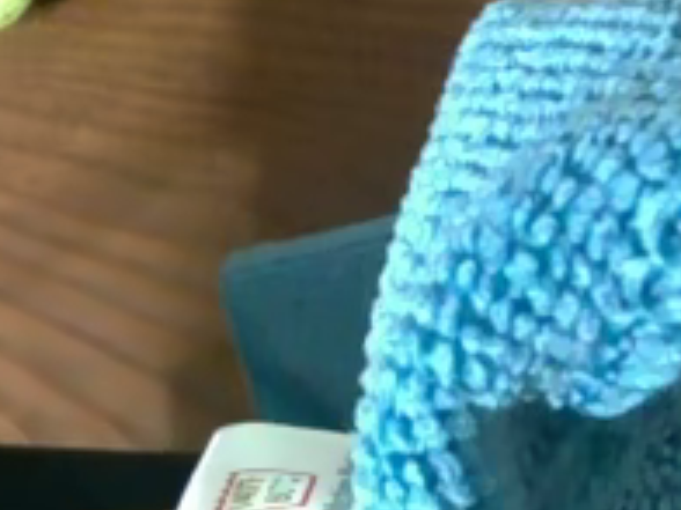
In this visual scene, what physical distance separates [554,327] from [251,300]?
0.16 metres

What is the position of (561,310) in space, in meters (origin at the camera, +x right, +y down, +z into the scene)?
(0.015, 0.004, 0.074)

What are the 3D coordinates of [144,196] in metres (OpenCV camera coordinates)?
(-0.046, -0.015, 0.276)

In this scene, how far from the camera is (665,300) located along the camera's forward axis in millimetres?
71

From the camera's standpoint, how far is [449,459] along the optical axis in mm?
76

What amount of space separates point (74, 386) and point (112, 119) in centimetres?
6.6

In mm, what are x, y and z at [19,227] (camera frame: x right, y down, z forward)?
(-85, -8, 309)

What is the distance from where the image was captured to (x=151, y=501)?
18.4 centimetres

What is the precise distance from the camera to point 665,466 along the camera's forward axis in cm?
11.1

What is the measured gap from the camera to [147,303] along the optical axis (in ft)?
0.89

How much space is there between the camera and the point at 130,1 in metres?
0.29

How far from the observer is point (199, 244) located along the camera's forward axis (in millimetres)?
261

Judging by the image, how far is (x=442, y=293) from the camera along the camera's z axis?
78 millimetres

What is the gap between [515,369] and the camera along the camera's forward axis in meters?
0.08
